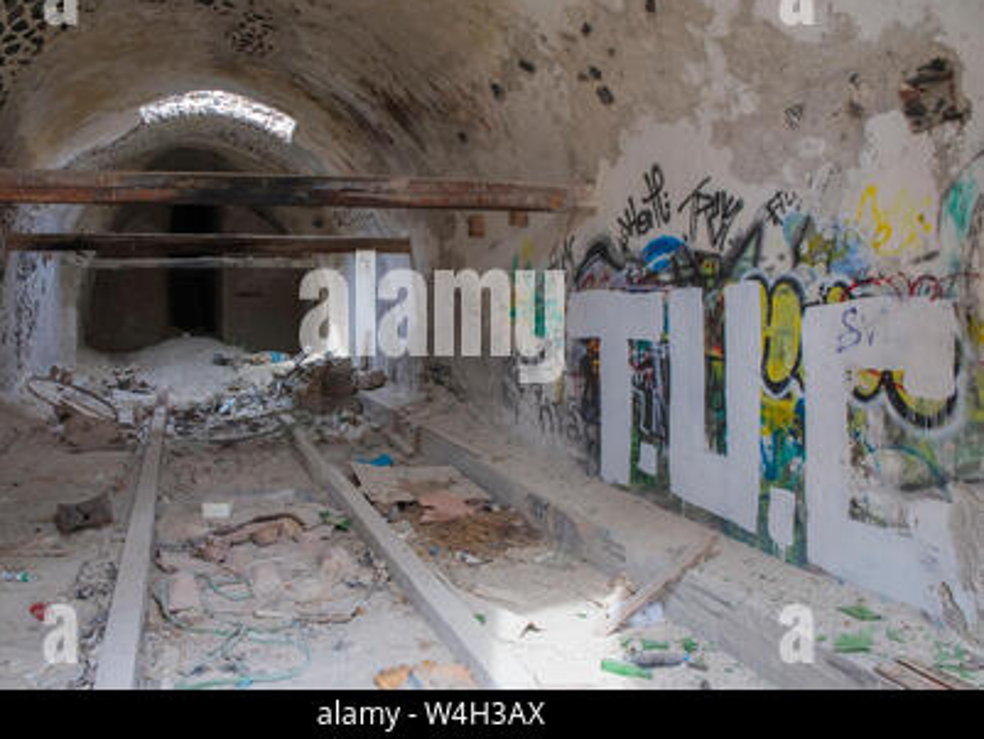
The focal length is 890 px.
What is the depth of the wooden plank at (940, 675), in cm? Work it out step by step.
Endpoints: (897, 660), (978, 688)
Real size ≈ 38.0 cm
Size in the image = √((978 - 897)² + (688 - 660)²) = 86 px
Distance = focal length × real size / size in the image = 890 × 38.0 / 86 = 393.3 cm
